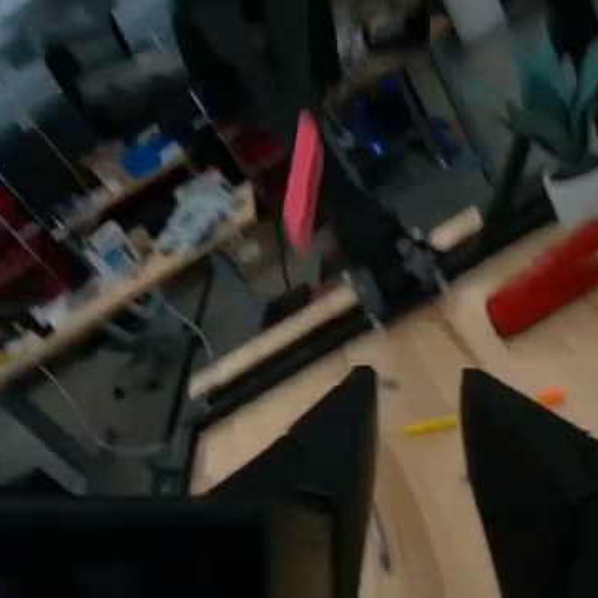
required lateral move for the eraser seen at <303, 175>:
left
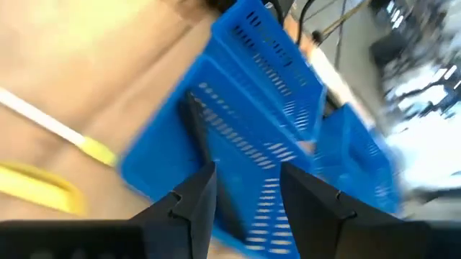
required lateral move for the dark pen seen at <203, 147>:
left
